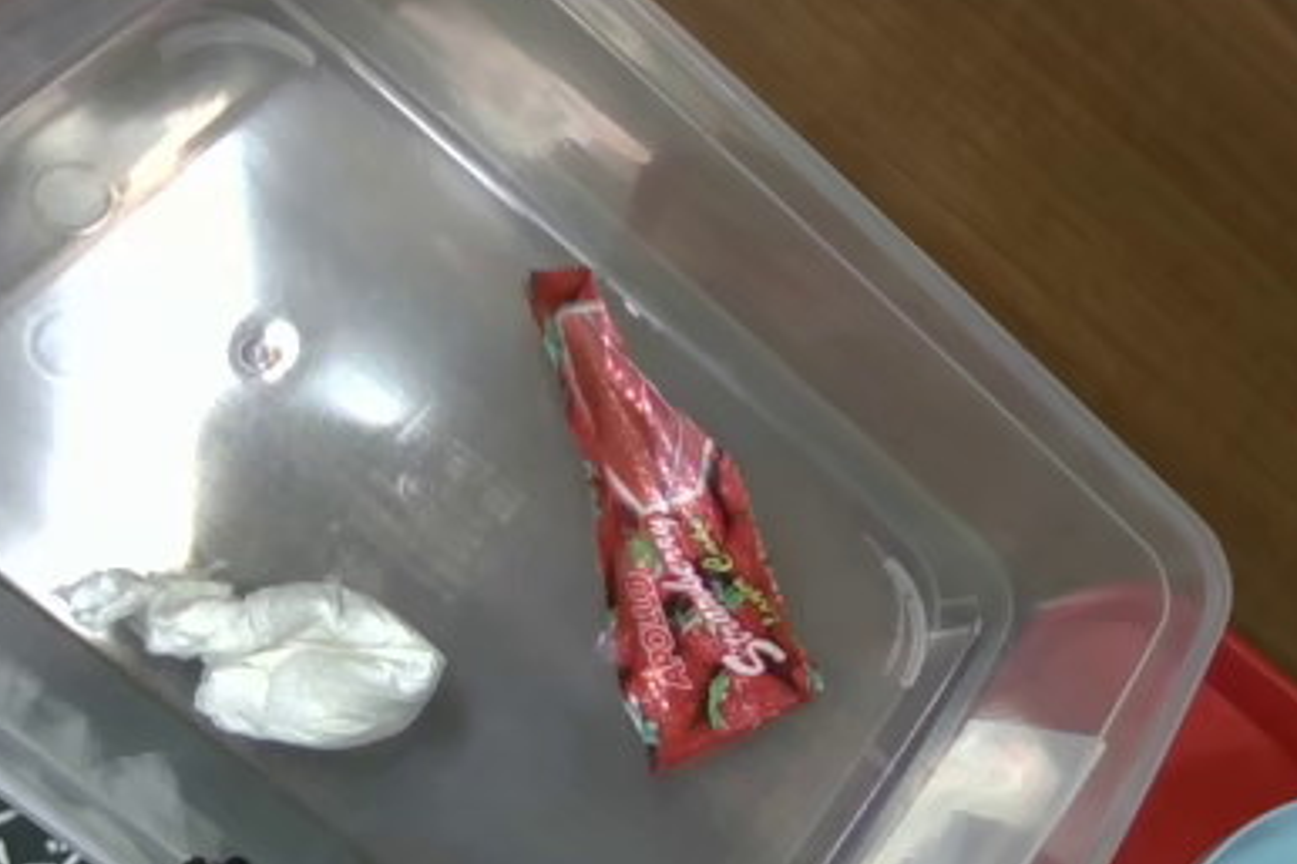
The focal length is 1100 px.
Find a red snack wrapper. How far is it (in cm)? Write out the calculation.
Position in the image: (714, 660)
Edge pixels: (557, 272), (740, 738)
Size in pixels = √((740 − 557)² + (738 − 272)²) = 501 px
Real size ≈ 13.6 cm
Depth = focal length × real size ÷ size in pixels = 1100 × 13.6 ÷ 501 = 29.9 cm
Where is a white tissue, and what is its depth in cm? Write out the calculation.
Position in the image: (317, 667)
Edge pixels: (245, 734), (252, 593)
Size in pixels = √((252 − 245)² + (734 − 593)²) = 141 px
Real size ≈ 3.2 cm
Depth = focal length × real size ÷ size in pixels = 1100 × 3.2 ÷ 141 = 25.0 cm
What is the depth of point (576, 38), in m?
0.241
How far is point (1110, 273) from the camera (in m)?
0.383
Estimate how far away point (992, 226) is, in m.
0.370
